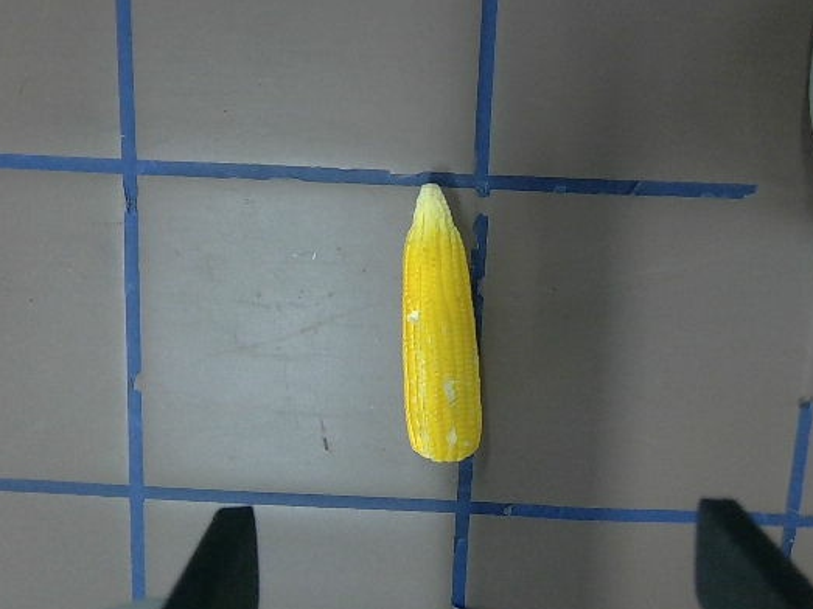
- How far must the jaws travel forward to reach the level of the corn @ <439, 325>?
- 29.5 centimeters
